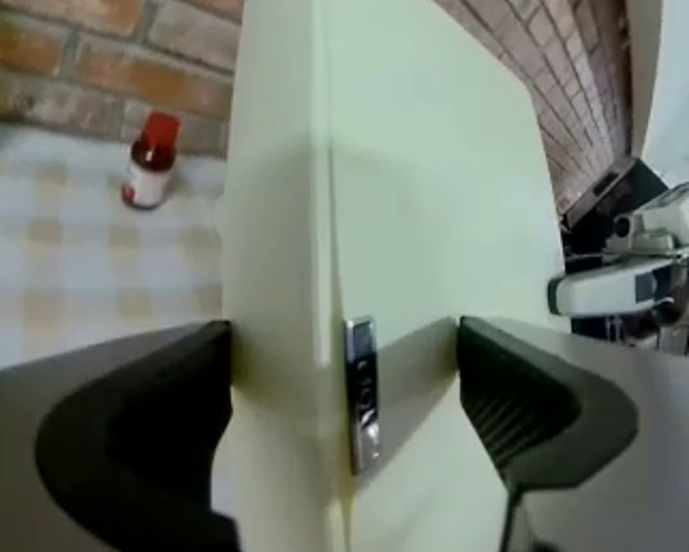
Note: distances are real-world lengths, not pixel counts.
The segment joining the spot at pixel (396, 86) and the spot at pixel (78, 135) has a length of 15.4 inches.
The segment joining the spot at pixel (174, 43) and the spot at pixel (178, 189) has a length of 6.5 inches.
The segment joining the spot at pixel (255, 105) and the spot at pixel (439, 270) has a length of 3.0 inches.
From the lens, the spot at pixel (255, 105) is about 3.3 inches away.
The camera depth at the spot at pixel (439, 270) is 3.9 inches.
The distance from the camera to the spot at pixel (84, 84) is 9.6 inches.
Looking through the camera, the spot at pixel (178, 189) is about 13.7 inches away.
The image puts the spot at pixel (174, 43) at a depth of 9.9 inches.
